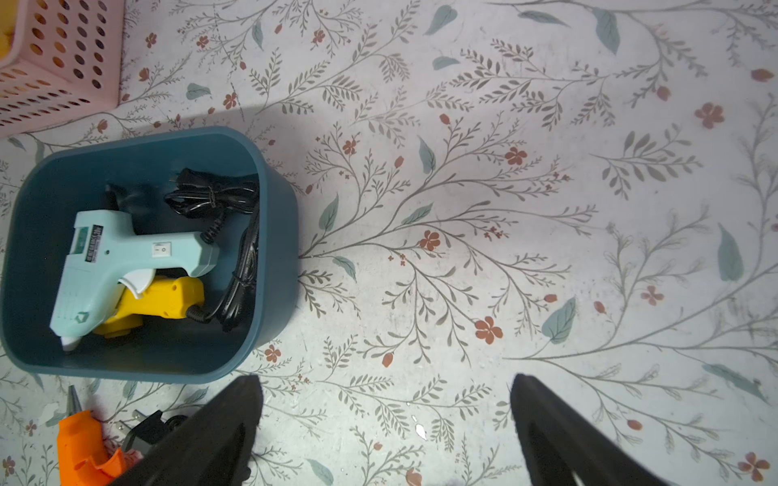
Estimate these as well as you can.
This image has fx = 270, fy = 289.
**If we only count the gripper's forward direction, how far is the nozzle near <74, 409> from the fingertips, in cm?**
approx. 10.9 centimetres

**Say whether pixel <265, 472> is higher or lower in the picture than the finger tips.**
lower

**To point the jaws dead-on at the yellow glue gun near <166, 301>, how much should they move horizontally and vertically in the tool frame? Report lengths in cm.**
left: 18.7 centimetres, then down: 5.9 centimetres

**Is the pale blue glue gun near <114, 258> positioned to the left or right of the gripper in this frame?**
left

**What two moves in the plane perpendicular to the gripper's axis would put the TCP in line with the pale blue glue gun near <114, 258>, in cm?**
left: 22.2 centimetres, then down: 2.5 centimetres

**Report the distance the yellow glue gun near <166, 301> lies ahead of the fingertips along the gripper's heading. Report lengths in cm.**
approx. 11.8 centimetres

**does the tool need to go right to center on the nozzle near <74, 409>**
nope

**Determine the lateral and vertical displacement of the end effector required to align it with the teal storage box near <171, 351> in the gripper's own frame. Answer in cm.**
left: 17.7 centimetres, then down: 8.9 centimetres

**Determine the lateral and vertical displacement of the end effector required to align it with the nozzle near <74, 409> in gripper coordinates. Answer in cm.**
left: 31.7 centimetres, then down: 18.0 centimetres

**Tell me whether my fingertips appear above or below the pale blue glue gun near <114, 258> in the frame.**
below

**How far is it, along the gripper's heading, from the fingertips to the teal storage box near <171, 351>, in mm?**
approx. 96 millimetres

